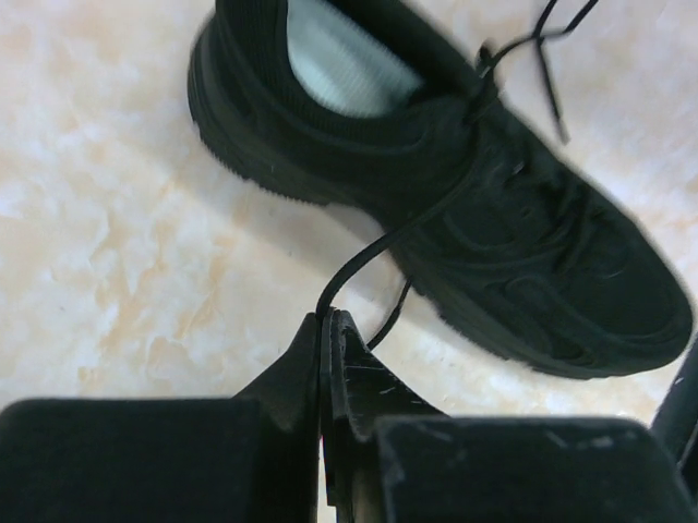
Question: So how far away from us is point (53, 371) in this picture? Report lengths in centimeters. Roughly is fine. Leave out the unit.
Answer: 22

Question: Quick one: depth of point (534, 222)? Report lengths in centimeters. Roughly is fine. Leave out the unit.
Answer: 20

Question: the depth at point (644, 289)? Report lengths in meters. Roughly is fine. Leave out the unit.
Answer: 0.22

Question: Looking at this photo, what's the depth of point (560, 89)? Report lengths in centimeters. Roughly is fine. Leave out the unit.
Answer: 31

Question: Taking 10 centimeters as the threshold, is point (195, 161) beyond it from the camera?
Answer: Yes.

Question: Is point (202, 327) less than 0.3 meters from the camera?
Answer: Yes.

